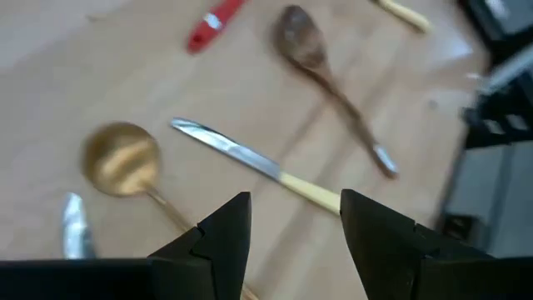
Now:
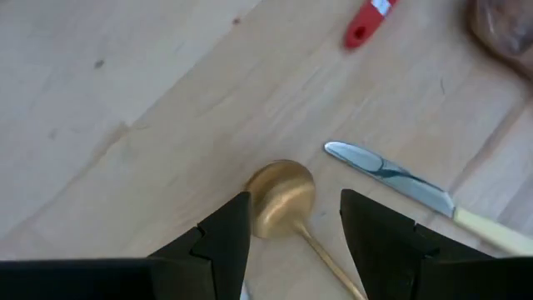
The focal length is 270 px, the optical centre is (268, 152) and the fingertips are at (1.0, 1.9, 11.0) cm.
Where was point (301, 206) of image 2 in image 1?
[149, 170]
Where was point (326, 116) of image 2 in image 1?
[172, 99]
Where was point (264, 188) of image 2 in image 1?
[109, 150]
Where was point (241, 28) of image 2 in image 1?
[96, 24]
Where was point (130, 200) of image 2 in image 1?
out of view
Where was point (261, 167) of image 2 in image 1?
[106, 131]
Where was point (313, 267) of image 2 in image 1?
[162, 225]
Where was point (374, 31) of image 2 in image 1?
[210, 40]
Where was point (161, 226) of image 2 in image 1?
out of view
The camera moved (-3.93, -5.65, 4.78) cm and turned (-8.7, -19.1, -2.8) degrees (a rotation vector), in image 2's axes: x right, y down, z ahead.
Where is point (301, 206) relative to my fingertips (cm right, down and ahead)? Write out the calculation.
Match in image 1: (149, 170)
Lens distortion: small
Corrected for the turn = (149, 170) rotated by (8.7, 19.1, 2.8) degrees = (246, 125)
Disparity in y = 125 − 206 = -81 px
Pixels from centre = 125 − 152 = -27 px
Depth = (focal length × move down − pixels from centre × move ahead) ÷ disparity = (270 × (-5.65) − (-27) × 4.78) ÷ (-81) = (-1525.5 − (-129.06)) ÷ (-81) = -1396.44 ÷ (-81) = 17.2 cm
Right of the camera = (x − centre x) × depth ÷ focal length = (301 − 268) × 17.2 ÷ 270 = 2.1 cm
Down from the camera = (y − centre y) × depth ÷ focal length = (206 − 152) × 17.2 ÷ 270 = 3.4 cm
From the fingertips = (right, down, depth) − fingertips = (2.1, 3.4, 17.2) − (1.0, 1.9, 11.0) = (1.1, 1.5, 6.2) cm
Would closing now pinch that exact spot? no
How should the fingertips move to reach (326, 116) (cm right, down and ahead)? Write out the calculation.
Match in image 1: (172, 99)
Lens distortion: small
Corrected for the turn = (172, 99) rotated by (8.7, 19.1, 2.8) degrees = (268, 56)
Disparity in y = 56 − 116 = -60 px
Pixels from centre = 56 − 152 = -96 px
Depth = (focal length × move down − pixels from centre × move ahead) ÷ disparity = (270 × (-5.65) − (-96) × 4.78) ÷ (-60) = (-1525.5 − (-458.88)) ÷ (-60) = -1066.62 ÷ (-60) = 17.8 cm
Right of the camera = (x − centre x) × depth ÷ focal length = (326 − 268) × 17.8 ÷ 270 = 3.8 cm
Down from the camera = (y − centre y) × depth ÷ focal length = (116 − 152) × 17.8 ÷ 270 = -2.4 cm
From the fingertips = (right, down, depth) − fingertips = (3.8, -2.4, 17.8) − (1.0, 1.9, 11.0) = (2.8, -4.3, 6.8) cm
Would closing now pinch that exact spot? no
